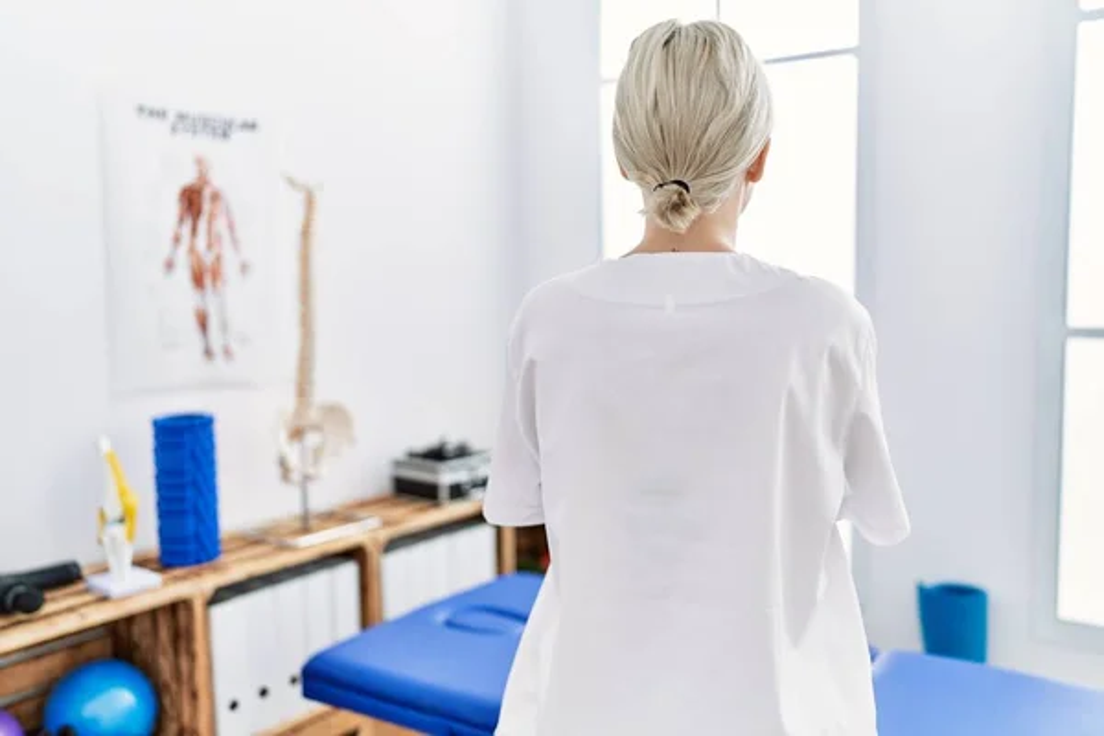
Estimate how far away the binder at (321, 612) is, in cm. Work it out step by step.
Endpoints: (320, 570), (319, 650)
Real span ≈ 20.2 cm
Span in pixels = √((320 − 319)² + (650 − 570)²) = 80 px
Focal length ≈ 1000 px
Distance = focal length × real span ÷ span in pixels = 1000 × 20.2 ÷ 80 = 252.5 cm
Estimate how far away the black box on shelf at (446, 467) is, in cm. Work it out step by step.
Endpoints: (391, 466), (487, 476)
Real span ≈ 29.0 cm
Span in pixels = √((487 − 391)² + (476 − 466)²) = 97 px
Distance = focal length × real span ÷ span in pixels = 1000 × 29.0 ÷ 97 = 299.0 cm
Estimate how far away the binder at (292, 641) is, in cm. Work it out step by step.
Endpoints: (289, 581), (292, 721)
Real span ≈ 34.0 cm
Span in pixels = √((292 − 289)² + (721 − 581)²) = 140 px
Distance = focal length × real span ÷ span in pixels = 1000 × 34.0 ÷ 140 = 242.9 cm
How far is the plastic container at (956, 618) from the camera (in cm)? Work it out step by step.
Endpoints: (954, 582), (954, 658)
Real span ≈ 20.1 cm
Span in pixels = 658 − 582 = 76 px
Distance = focal length × real span ÷ span in pixels = 1000 × 20.1 ÷ 76 = 264.5 cm
